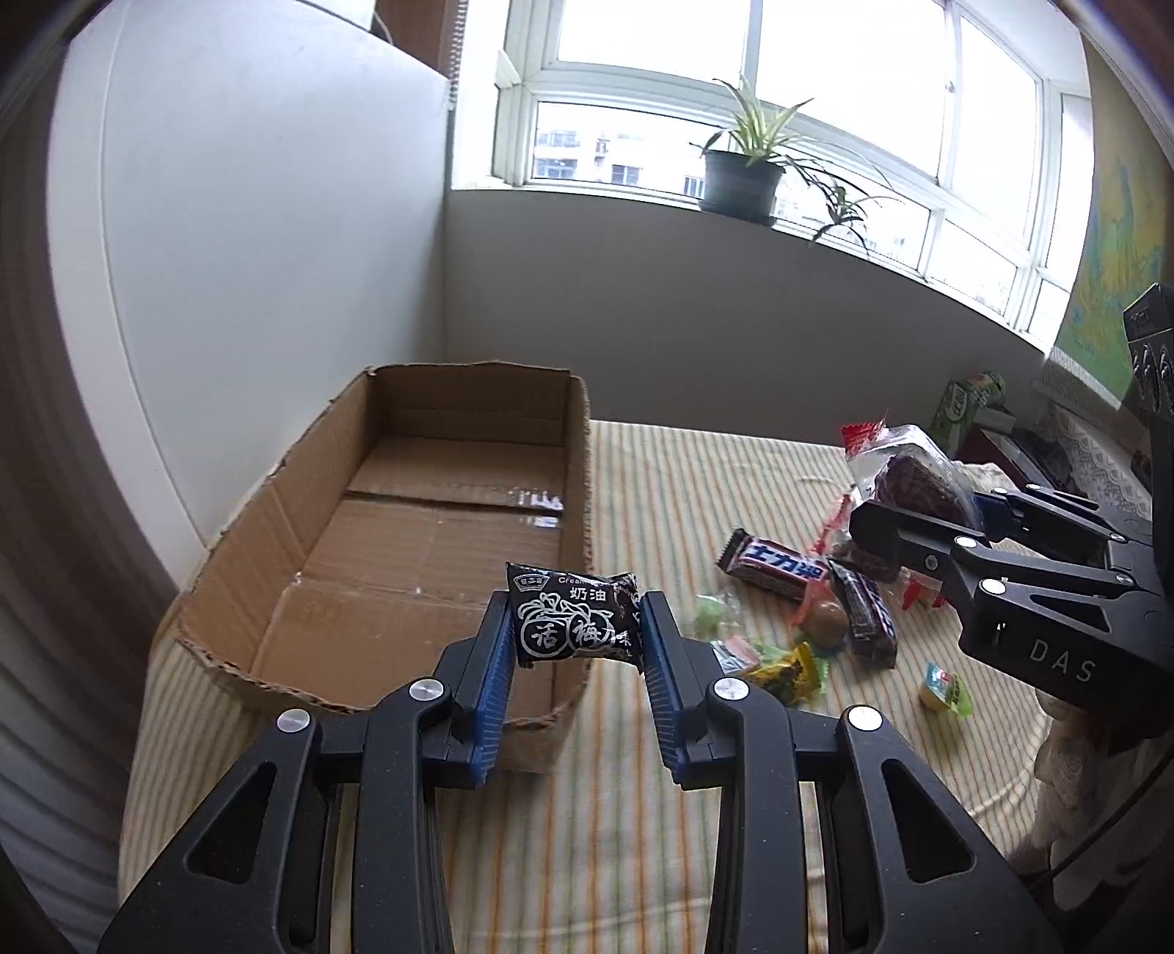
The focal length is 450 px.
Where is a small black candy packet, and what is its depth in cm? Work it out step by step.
Location: (572, 624)
Endpoints: (513, 615), (637, 617)
Size in pixels = sqrt((637 - 513)^2 + (617 - 615)^2) = 124 px
Physical size: about 3.1 cm
Distance = focal length * physical size / size in pixels = 450 * 3.1 / 124 = 11.2 cm
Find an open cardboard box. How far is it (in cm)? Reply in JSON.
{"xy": [315, 469], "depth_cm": 24.5}
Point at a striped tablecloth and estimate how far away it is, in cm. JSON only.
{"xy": [661, 476], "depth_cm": 33.7}
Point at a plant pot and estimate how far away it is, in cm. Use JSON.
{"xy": [737, 188], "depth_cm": 59.7}
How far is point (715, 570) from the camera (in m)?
0.27
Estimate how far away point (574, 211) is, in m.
0.62
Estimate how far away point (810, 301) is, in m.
0.70
